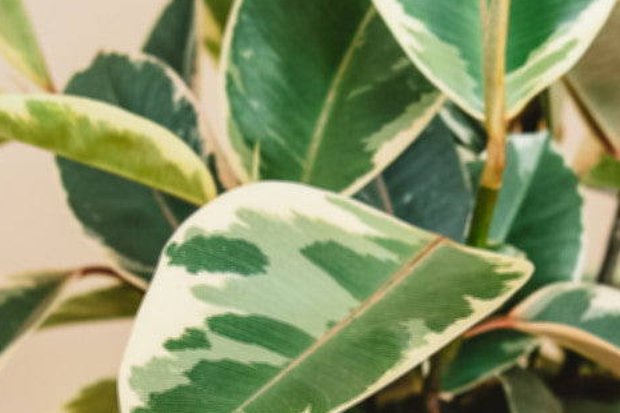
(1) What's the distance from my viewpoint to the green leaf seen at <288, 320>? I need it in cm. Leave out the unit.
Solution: 61
